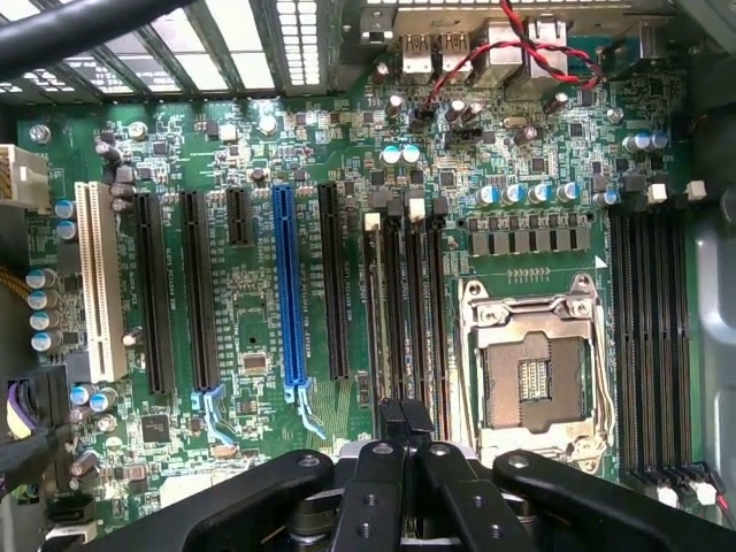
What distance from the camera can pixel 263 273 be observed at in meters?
0.213

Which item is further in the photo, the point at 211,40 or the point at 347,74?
the point at 347,74

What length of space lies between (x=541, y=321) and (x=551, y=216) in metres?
0.052

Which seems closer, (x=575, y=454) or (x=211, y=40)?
(x=211, y=40)

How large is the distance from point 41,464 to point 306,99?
7.04 inches

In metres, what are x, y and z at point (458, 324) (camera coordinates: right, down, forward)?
(0.044, 0.021, 0.218)

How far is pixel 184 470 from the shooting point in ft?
0.695

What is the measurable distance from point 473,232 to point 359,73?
0.307ft

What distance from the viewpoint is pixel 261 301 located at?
0.213m

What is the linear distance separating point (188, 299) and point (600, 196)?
20.3 centimetres

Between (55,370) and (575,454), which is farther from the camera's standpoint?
(575,454)

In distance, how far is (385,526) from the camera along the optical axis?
75 mm

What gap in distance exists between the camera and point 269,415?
215mm

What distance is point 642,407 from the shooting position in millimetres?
229

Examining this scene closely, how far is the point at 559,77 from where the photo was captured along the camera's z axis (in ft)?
0.627

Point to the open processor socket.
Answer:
(534, 380)

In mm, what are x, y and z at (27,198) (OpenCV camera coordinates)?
(-141, -34, 186)

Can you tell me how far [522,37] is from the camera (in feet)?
0.608
